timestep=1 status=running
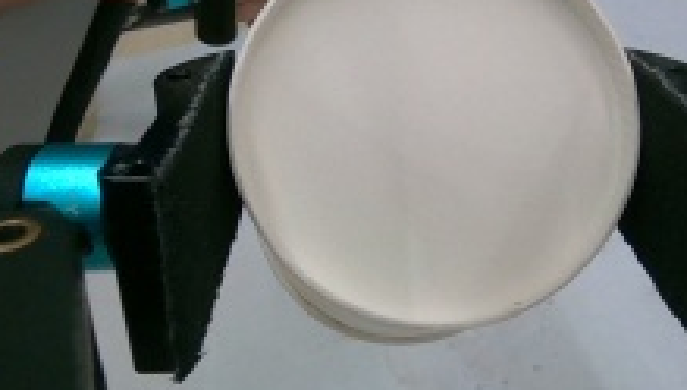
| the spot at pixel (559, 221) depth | 9.5cm |
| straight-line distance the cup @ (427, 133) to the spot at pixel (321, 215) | 1.9cm |
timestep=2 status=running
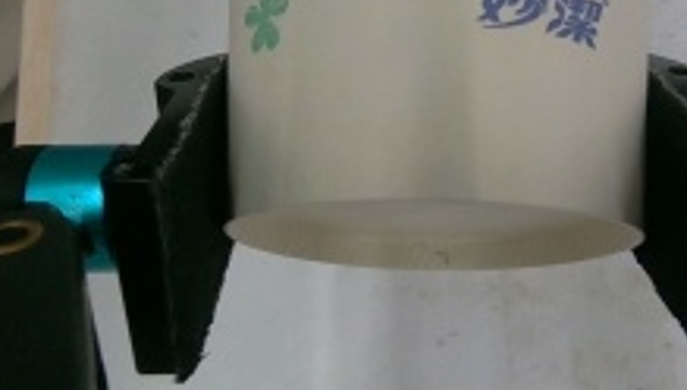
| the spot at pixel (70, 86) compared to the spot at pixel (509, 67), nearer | the spot at pixel (509, 67) |
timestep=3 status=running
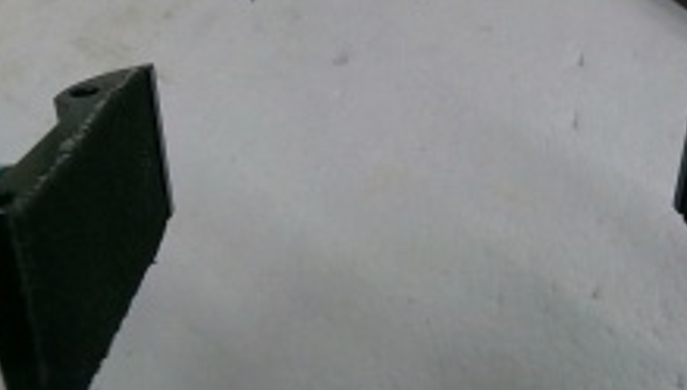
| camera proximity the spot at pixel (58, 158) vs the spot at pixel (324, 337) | the spot at pixel (58, 158) |
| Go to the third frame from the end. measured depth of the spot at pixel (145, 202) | 7.6cm |
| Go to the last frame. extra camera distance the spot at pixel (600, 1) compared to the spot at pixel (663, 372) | 4.9cm |
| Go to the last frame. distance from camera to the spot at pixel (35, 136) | 14.7cm |
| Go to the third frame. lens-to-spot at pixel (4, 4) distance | 17.2cm |
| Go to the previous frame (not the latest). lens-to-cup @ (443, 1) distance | 6.6cm |
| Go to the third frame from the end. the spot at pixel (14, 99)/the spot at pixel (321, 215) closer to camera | the spot at pixel (321, 215) |
